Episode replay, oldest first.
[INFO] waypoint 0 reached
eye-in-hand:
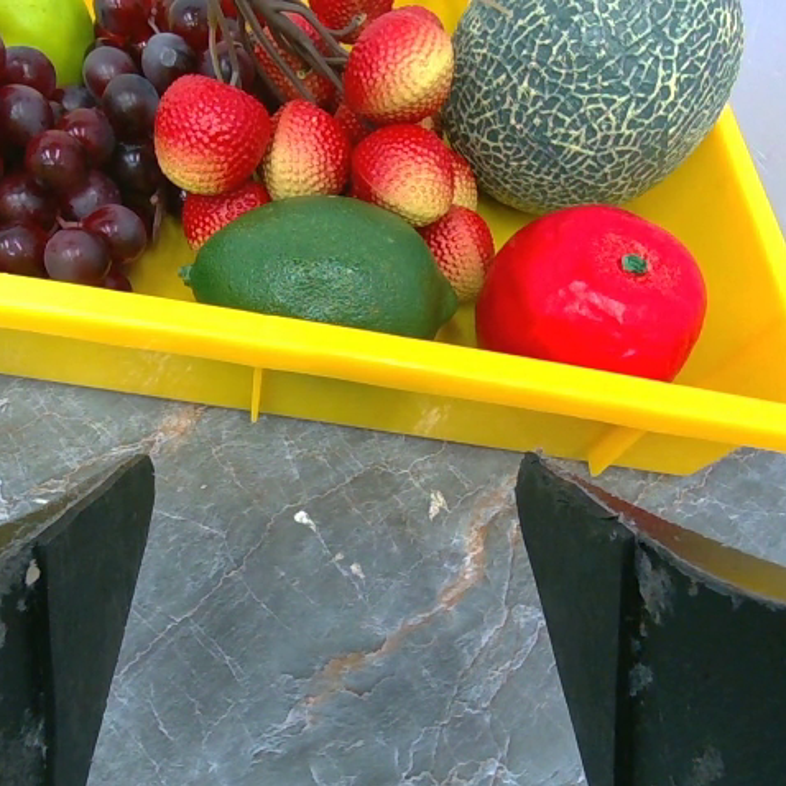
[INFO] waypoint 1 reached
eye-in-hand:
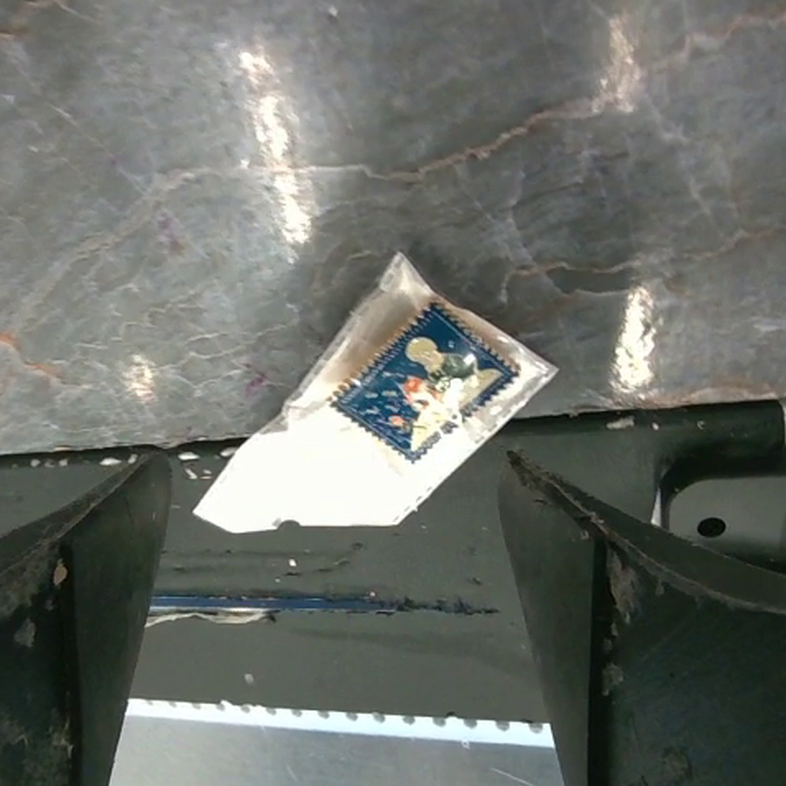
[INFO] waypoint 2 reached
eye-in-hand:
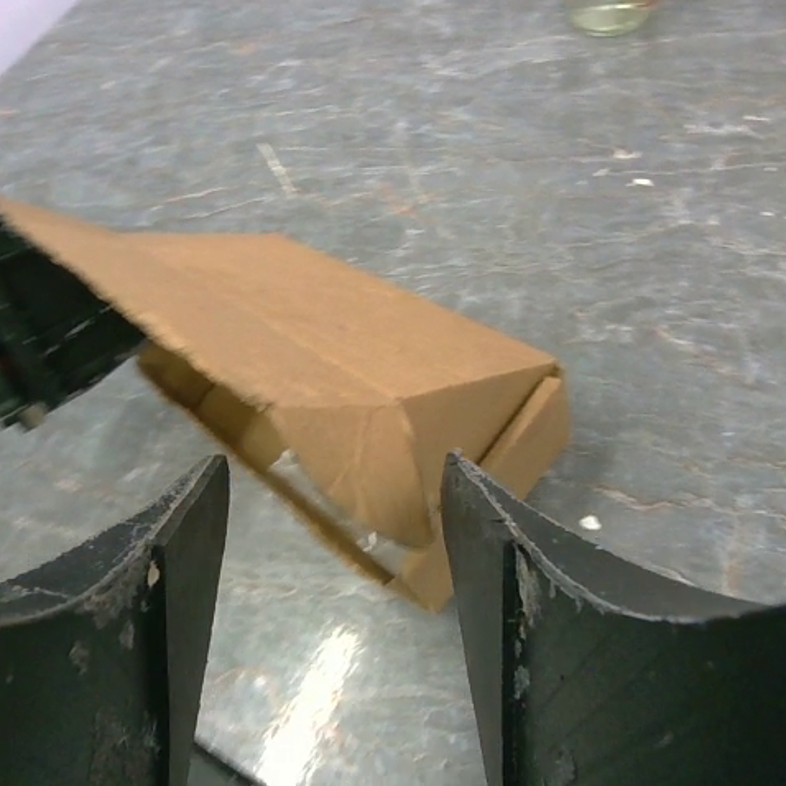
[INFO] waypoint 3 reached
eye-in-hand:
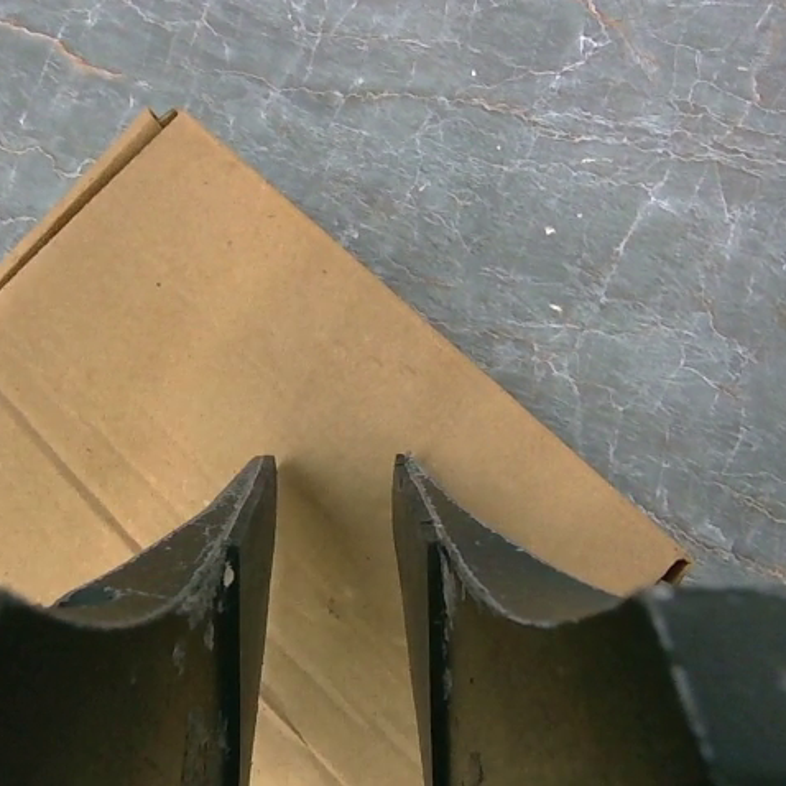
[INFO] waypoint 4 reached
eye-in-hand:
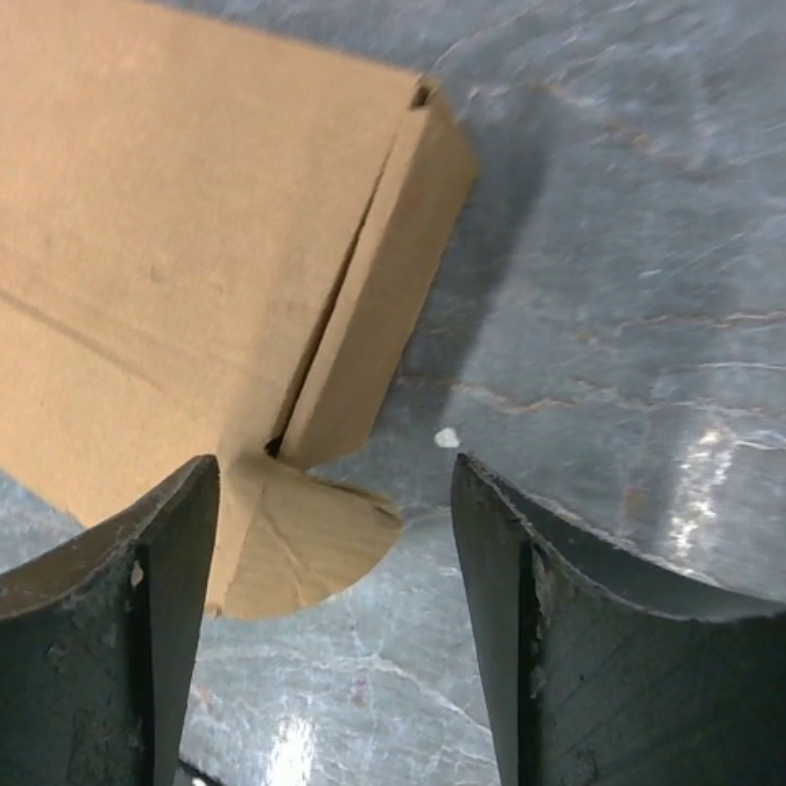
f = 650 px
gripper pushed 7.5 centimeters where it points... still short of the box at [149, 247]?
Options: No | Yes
No
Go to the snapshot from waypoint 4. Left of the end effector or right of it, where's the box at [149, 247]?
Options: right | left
left
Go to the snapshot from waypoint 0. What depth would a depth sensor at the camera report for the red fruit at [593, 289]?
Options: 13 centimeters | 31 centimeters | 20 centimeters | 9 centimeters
20 centimeters
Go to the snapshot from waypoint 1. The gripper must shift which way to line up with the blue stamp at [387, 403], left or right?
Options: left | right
right
